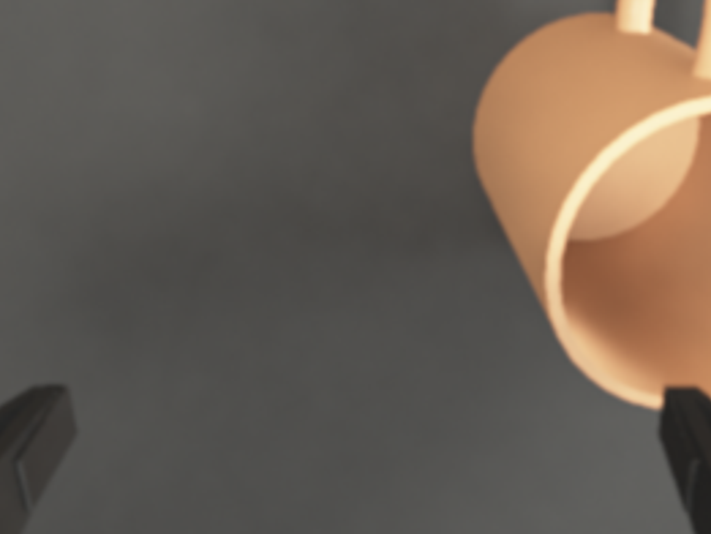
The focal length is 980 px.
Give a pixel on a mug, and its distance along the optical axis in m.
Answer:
(687, 208), 0.318 m

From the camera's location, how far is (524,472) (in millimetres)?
379

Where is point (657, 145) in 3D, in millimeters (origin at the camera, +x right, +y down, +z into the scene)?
(101, -41, 325)

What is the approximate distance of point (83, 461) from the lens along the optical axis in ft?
1.21

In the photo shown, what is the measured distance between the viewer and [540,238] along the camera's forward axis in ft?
0.75

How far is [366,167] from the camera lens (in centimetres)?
32.9

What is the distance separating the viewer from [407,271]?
13.54 inches

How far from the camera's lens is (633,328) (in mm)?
273

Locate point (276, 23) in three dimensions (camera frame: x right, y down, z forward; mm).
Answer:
(-24, -75, 310)

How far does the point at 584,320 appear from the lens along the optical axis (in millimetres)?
266

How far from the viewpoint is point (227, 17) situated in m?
0.31

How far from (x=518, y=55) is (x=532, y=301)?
0.09 meters
